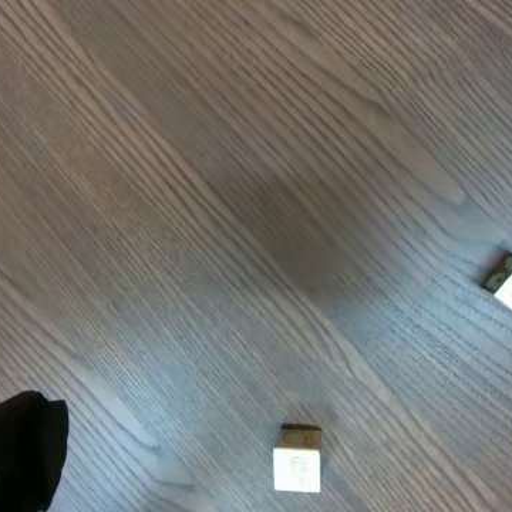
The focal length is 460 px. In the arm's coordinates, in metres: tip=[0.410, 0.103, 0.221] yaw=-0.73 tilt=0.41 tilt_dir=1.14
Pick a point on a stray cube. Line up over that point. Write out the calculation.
Stray cube: at (296, 452)
Going straight down, the gripper lands at: (318, 285)
Error right in the image ≈ -0.011 m
Error up in the image ≈ -0.108 m
Image right, in the arm's axes = (cos(yaw), sin(yaw)) = (cos(-0.73), sin(-0.73)) = (0.745, -0.667)
Image up, in the arm's axes = (-sin(yaw), cos(yaw)) = (0.667, 0.745)
Move = error right · image right + error up · image up = -0.011 · (0.745, -0.667) + (-0.108) · (0.667, 0.745) = (-0.080, -0.073) m
Target = tip + move = (0.410, 0.103) + (-0.080, -0.073) = (0.330, 0.030) m
Distance to move = √((-0.080)² + (-0.073)²) = 0.108 m
Lined up before the move (within 0.02 m)? 0.108 ≥ 0.02, so no
